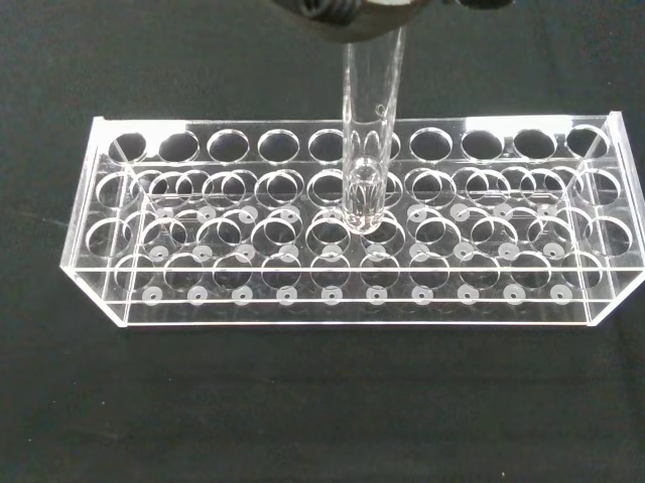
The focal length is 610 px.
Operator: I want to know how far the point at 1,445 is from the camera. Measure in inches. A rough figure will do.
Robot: 12 in
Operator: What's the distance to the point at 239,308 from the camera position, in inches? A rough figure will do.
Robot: 13 in
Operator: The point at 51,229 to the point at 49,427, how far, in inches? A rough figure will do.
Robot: 4 in
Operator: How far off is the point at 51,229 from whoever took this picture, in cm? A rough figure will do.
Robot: 36 cm
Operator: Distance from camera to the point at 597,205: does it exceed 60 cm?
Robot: No
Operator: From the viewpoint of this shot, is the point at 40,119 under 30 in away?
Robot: Yes
